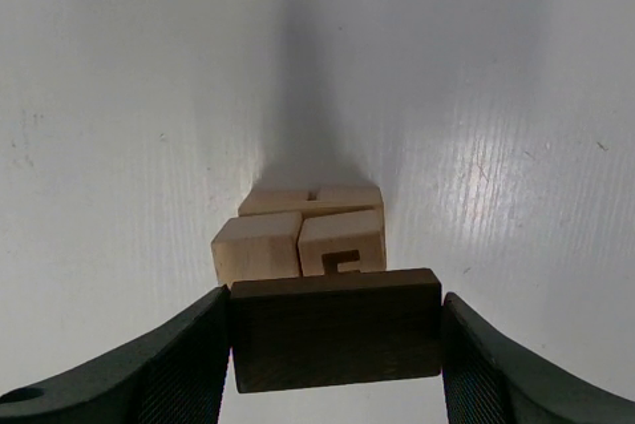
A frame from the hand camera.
What is the separation between the fingertips and the dark brown wooden brick at (339,328), in centimetres? Tell me briefly. Answer: Approximately 1cm.
